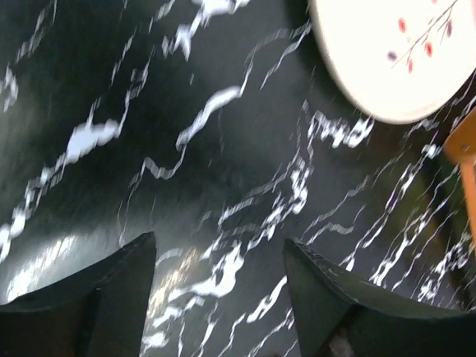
Quick one: is the plate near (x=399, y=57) leftward of the tool tip?
[A] Yes [B] No
Answer: [B] No
how far is the plate in front of gripper along the direction its pointing
[A] 61 mm [B] 95 mm [C] 148 mm
Answer: [C] 148 mm
